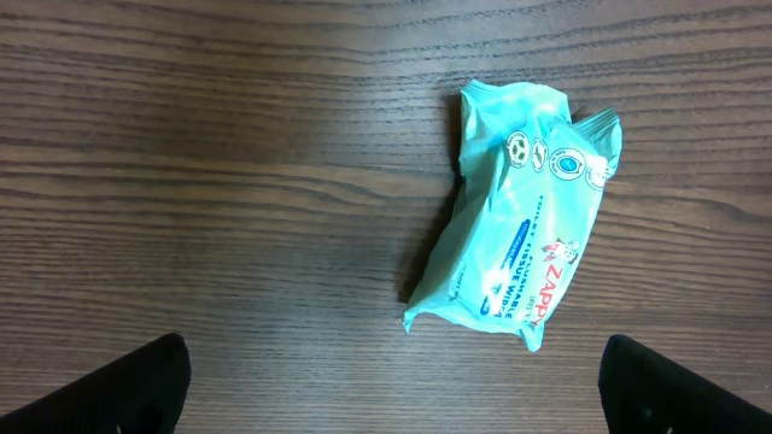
fingertips to the teal packet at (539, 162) along approach axis: 83 mm.
Image vertical correction to aim the gripper at the teal packet: Up.
the teal packet lateral side relative to the gripper: Right.
